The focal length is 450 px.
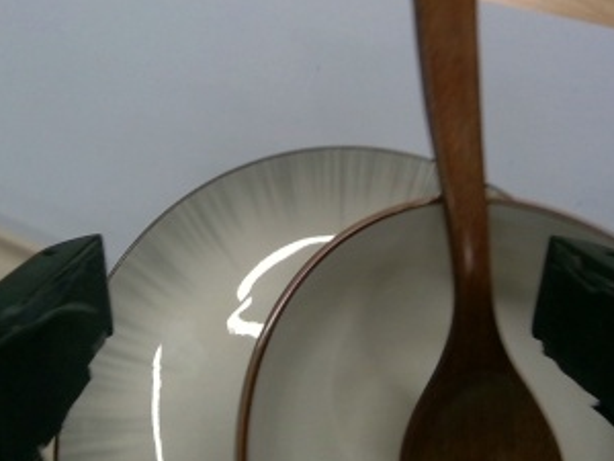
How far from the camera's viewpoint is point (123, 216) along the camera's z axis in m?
0.196

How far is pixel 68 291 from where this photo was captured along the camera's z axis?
0.240 ft

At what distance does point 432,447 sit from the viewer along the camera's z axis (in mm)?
108

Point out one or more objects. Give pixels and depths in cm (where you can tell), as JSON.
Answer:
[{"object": "wooden spoon", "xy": [459, 203], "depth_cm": 11.2}, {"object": "pale ribbed plate", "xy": [228, 287], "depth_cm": 17.2}, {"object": "brown-rimmed bowl", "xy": [361, 339]}]

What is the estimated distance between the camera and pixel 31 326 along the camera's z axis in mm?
64

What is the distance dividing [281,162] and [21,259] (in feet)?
0.379

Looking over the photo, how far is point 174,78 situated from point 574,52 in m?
0.215

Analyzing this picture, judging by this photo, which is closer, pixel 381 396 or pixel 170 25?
pixel 381 396

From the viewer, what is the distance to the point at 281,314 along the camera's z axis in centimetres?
10.3

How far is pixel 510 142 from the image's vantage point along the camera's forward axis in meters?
0.218

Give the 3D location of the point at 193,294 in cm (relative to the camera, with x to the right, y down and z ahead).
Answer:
(-4.3, 2.4, 16.7)

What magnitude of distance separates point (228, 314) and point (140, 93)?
134 mm

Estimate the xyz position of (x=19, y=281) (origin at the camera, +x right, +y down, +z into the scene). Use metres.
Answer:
(-0.046, 0.008, 0.069)

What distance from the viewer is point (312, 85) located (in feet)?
0.769

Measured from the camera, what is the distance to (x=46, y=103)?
0.224 m

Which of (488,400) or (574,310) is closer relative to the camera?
(574,310)

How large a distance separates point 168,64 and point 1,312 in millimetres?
209

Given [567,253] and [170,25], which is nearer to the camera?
[567,253]
